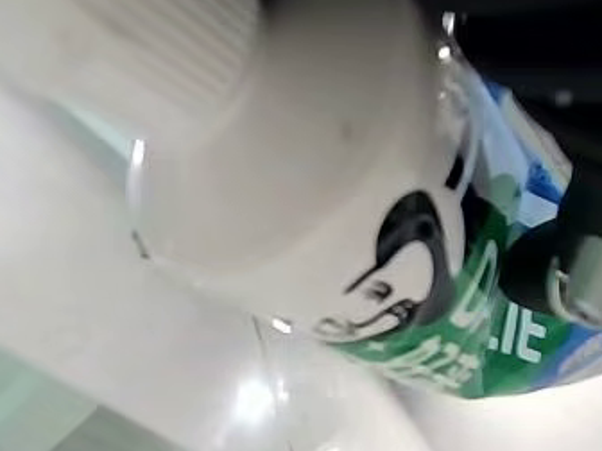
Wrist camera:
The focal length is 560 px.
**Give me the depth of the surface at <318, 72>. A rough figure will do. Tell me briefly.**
The surface at <318, 72> sits 0.08 m from the camera.

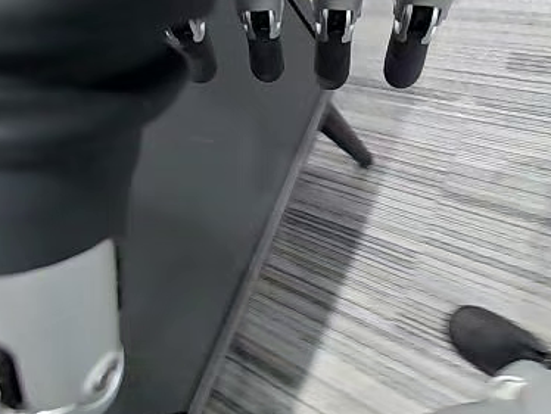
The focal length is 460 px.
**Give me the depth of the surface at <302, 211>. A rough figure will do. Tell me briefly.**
The surface at <302, 211> sits 0.75 m from the camera.

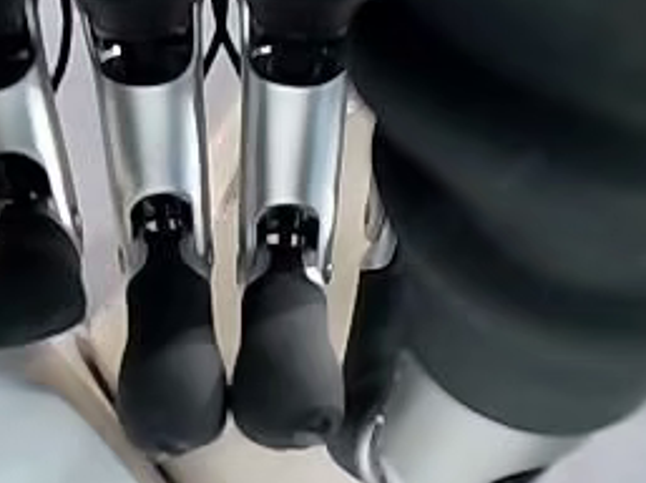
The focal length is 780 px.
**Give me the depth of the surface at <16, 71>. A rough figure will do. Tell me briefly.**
The surface at <16, 71> sits 0.12 m from the camera.

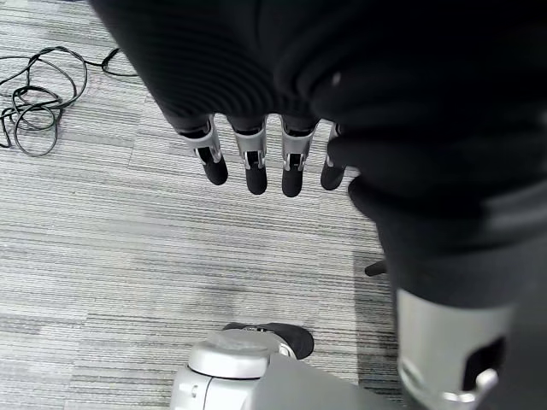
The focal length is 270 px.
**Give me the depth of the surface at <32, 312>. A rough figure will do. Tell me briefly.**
The surface at <32, 312> sits 0.50 m from the camera.

